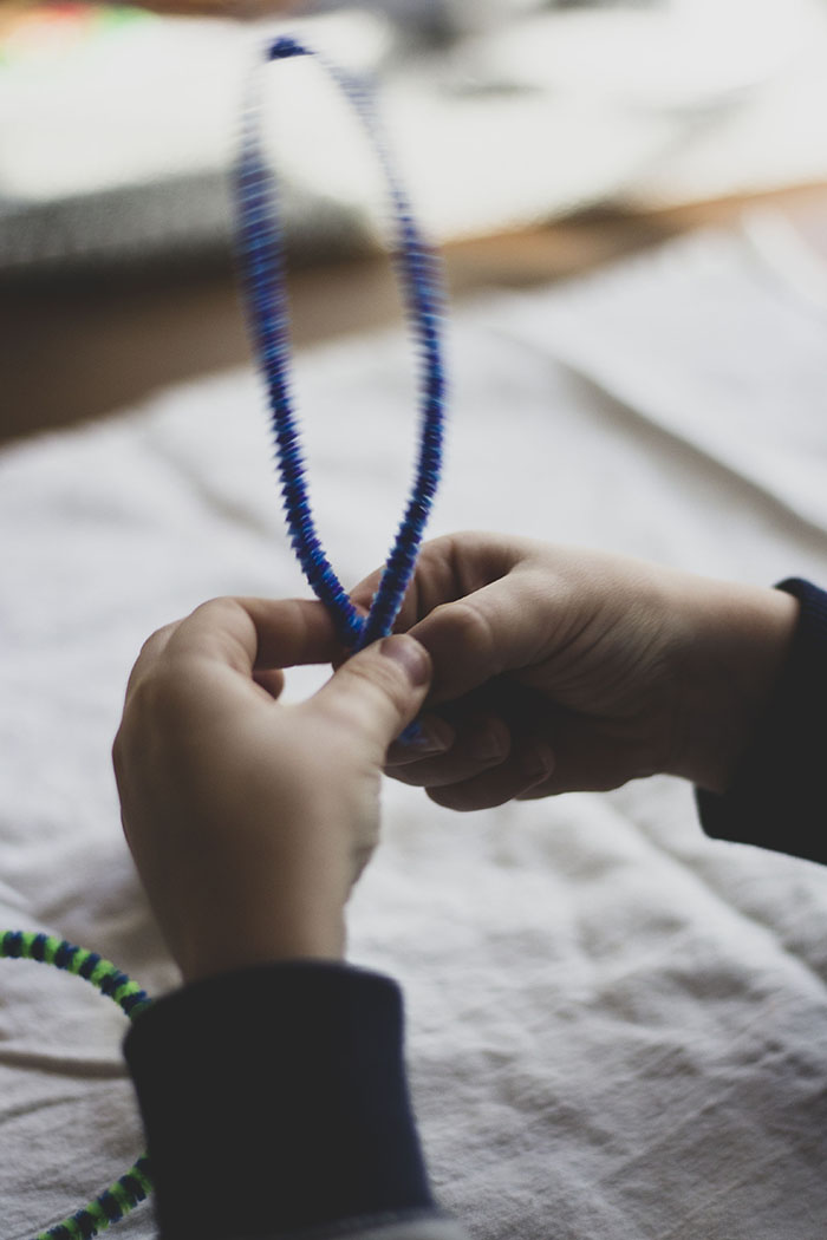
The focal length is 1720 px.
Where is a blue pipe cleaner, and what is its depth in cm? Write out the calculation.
Location: (275, 360)
Edge pixels: (285, 38), (375, 638)
Apparent span = sqrt((375 - 285)^2 + (638 - 38)^2) = 607 px
Real span ≈ 12.5 cm
Distance from the camera = focal length * real span / apparent span = 1720 * 12.5 / 607 = 35.4 cm
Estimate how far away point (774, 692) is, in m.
0.419
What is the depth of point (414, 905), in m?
0.421
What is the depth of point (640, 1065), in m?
0.383
